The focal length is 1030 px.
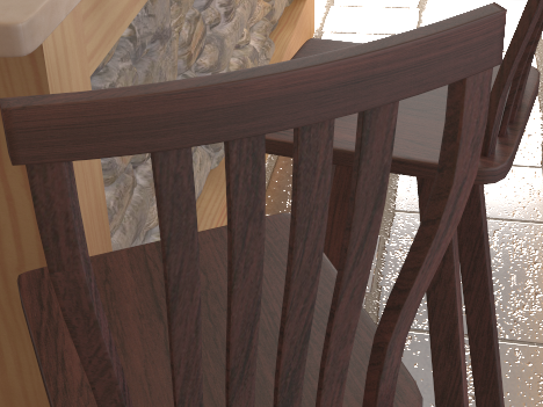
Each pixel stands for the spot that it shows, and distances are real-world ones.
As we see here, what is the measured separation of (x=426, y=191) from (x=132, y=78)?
2.09 ft

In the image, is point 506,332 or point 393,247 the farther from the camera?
point 393,247

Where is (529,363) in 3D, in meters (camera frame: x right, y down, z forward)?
(0.58, 0.36, 2.45)

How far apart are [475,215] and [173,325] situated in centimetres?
111

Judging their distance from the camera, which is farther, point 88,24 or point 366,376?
point 88,24

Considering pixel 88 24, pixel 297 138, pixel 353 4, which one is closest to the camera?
pixel 297 138

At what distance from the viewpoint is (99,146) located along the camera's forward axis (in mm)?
745

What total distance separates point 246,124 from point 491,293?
4.38ft

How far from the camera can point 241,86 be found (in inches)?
29.4

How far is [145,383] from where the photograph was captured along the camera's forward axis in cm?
116

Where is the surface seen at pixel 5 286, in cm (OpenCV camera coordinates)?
(-44, 14, 169)

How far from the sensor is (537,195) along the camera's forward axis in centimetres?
304

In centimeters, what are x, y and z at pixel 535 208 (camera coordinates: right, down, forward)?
(73, 1, 299)

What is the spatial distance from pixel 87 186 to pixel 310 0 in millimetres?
2410

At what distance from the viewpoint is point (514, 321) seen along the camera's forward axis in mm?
2572

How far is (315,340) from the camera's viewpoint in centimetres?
121

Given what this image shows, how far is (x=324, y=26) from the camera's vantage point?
4129 mm

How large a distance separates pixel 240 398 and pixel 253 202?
26cm

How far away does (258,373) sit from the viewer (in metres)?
1.17

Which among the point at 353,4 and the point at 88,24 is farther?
the point at 353,4

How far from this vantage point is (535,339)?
2.52 m

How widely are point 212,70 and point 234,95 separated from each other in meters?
1.94

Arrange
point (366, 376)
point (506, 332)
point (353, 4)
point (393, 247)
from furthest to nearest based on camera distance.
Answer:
1. point (353, 4)
2. point (393, 247)
3. point (506, 332)
4. point (366, 376)
